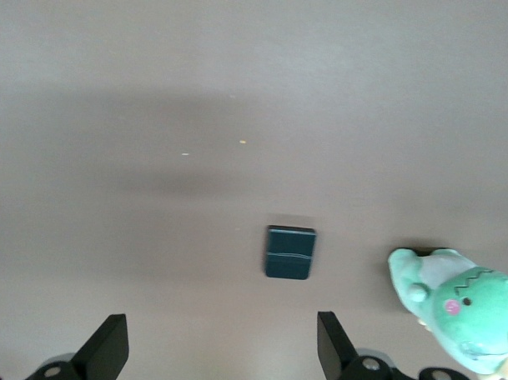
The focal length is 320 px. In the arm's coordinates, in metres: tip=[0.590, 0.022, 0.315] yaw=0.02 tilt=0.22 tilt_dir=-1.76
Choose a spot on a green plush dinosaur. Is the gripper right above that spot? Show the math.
Green plush dinosaur: at (457, 297)
Going straight down, the gripper lands at: (243, 170)
Offset right in the image ≈ 0.246 m
Offset up in the image ≈ -0.115 m
Image right, in the arm's axes = (cos(yaw), sin(yaw)) = (cos(0.02), sin(0.02)) = (1.000, 0.020)
Image up, in the arm's axes = (-sin(yaw), cos(yaw)) = (-0.020, 1.000)
Move = offset right * image right + offset up * image up = 0.246 * (1.000, 0.020) + (-0.115) * (-0.020, 1.000) = (0.248, -0.110) m
Goal = tip + move = (0.590, 0.022) + (0.248, -0.110) = (0.838, -0.088) m
Length of the move = sqrt(0.248^2 + (-0.110)^2) = 0.271 m
Lined up (within 0.02 m)? 0.271 >= 0.02, so no
